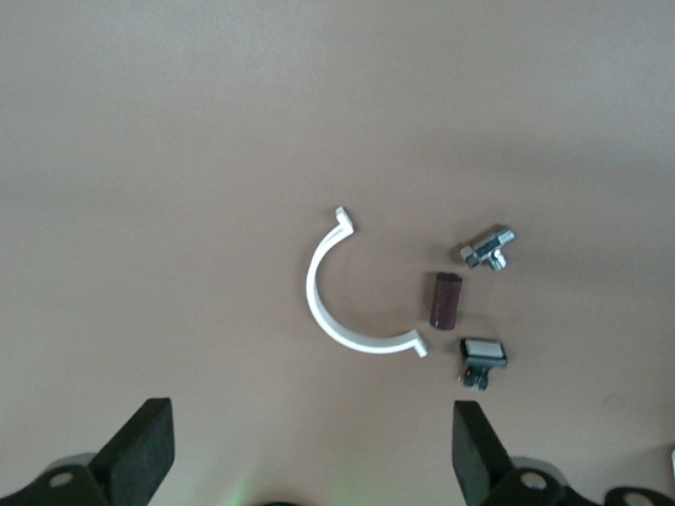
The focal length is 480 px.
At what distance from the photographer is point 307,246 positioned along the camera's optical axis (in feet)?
1.794

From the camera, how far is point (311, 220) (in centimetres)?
53.6

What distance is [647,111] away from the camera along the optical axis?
47.1 centimetres

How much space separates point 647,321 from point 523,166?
0.243 meters

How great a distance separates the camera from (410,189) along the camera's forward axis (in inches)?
20.31

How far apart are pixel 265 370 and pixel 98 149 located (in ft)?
1.069

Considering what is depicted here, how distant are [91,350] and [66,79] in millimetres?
332

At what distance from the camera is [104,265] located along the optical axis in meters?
0.574

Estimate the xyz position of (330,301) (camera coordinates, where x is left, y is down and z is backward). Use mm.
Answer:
(8, 58, -568)

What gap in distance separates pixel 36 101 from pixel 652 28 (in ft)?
2.078

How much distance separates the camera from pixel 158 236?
55.5 cm

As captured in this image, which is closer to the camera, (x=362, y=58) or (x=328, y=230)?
(x=362, y=58)

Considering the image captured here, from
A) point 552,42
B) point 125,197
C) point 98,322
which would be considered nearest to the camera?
point 552,42

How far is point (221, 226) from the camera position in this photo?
1.791 ft

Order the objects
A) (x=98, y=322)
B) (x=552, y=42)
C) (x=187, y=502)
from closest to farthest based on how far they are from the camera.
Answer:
(x=552, y=42) < (x=98, y=322) < (x=187, y=502)

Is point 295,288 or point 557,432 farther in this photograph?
point 557,432

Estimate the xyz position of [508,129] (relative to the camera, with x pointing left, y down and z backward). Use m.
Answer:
(-0.177, -0.128, -0.487)

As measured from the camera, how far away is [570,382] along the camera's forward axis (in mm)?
583

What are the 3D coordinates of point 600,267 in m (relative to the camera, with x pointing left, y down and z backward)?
(-0.297, 0.016, -0.530)

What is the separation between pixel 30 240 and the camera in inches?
22.40

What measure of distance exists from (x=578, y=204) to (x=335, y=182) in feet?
0.866

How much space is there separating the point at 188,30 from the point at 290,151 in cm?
15.7

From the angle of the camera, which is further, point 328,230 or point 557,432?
point 557,432
